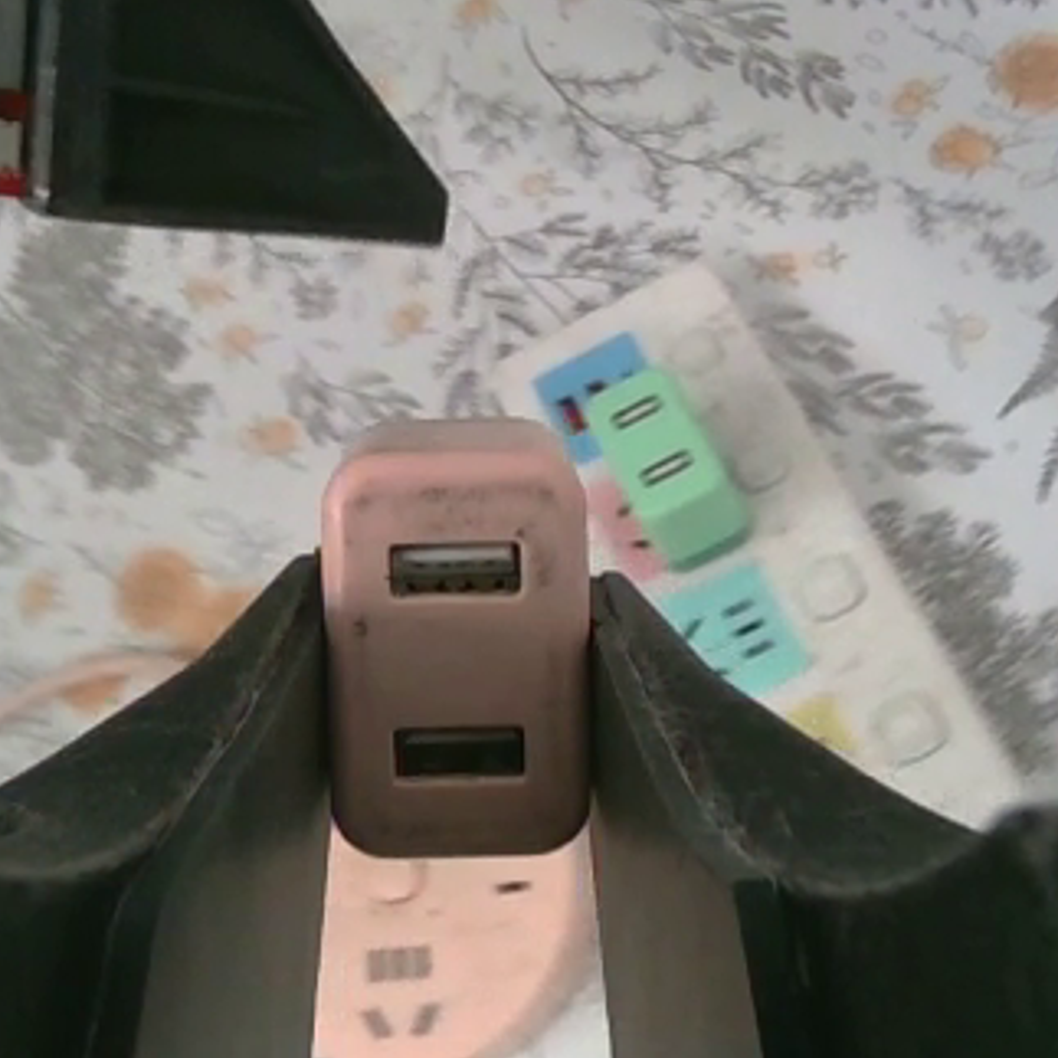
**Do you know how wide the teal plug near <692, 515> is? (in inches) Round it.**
1 inch

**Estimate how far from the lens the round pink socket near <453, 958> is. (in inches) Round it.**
Maybe 13 inches.

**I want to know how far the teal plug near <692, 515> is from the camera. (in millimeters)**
It's roughly 328 millimeters from the lens.

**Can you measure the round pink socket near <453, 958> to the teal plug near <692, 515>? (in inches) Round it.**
It's about 5 inches.

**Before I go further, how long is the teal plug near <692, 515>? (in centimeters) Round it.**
That's around 5 centimeters.

